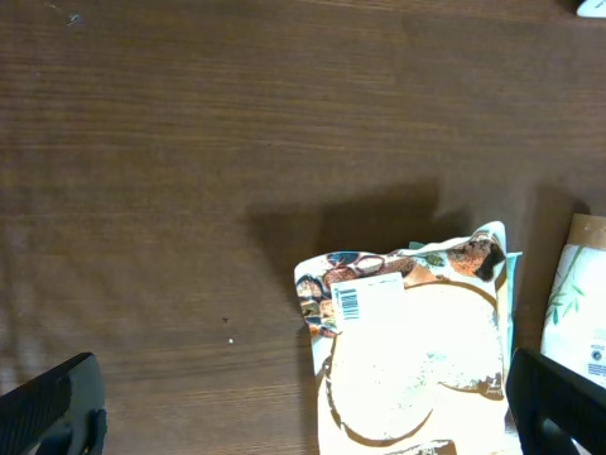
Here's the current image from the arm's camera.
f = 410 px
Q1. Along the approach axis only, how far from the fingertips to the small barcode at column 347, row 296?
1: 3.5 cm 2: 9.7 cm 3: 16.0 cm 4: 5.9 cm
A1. 3

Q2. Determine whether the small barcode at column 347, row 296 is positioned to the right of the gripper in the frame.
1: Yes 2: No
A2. 1

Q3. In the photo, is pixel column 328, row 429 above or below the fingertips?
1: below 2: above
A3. 1

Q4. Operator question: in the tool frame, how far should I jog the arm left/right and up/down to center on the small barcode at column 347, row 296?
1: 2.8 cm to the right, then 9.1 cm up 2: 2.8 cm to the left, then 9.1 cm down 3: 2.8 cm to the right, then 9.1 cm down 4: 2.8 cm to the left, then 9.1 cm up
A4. 3

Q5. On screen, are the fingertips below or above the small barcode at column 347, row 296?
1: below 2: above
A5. 1

